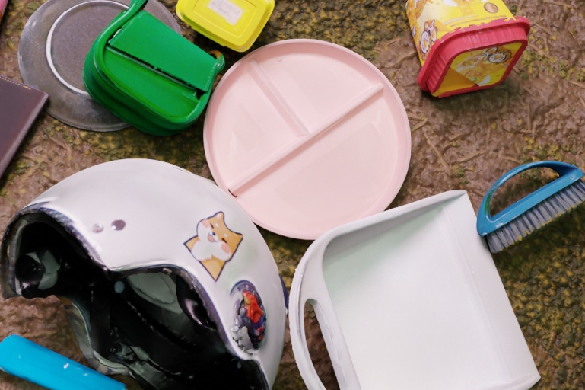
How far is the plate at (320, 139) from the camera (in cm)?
77.0
